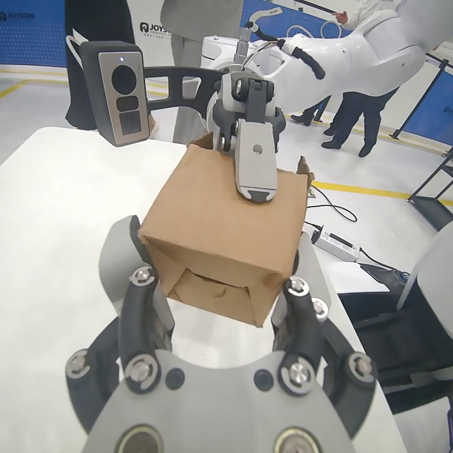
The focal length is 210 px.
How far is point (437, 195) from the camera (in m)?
2.023
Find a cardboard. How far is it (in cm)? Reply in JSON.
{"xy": [222, 253], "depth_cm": 9.4}
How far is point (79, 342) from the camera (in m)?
0.214
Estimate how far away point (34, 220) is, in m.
0.303
